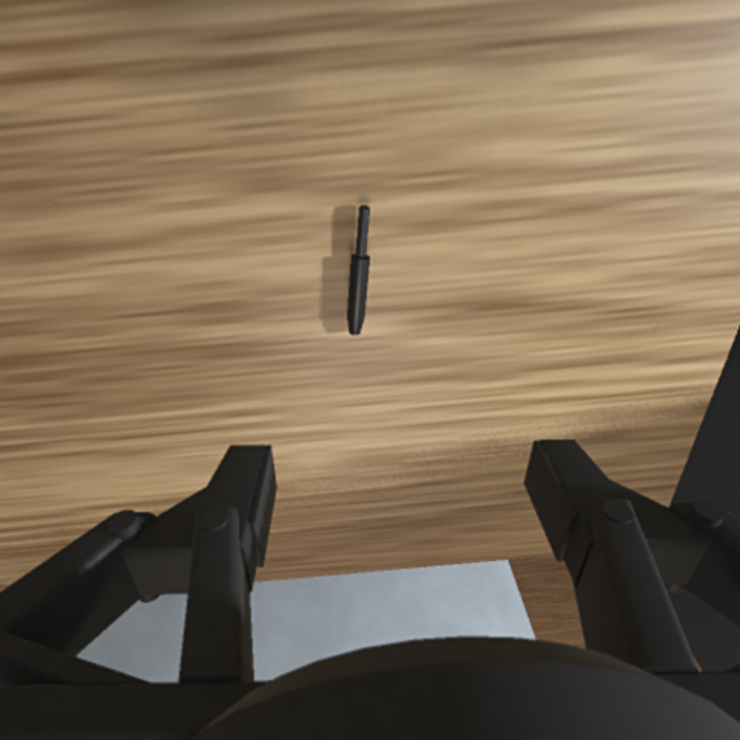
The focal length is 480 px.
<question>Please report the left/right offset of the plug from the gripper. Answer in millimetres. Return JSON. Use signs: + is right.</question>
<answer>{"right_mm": -8}</answer>
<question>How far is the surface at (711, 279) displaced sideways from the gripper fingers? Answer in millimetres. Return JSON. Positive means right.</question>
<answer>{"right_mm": 132}</answer>
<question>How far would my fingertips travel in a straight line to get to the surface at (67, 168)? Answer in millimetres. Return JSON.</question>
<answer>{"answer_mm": 147}</answer>
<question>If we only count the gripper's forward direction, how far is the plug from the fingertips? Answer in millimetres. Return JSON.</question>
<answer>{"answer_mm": 90}</answer>
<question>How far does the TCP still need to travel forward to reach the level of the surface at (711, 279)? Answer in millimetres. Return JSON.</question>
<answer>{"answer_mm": 101}</answer>
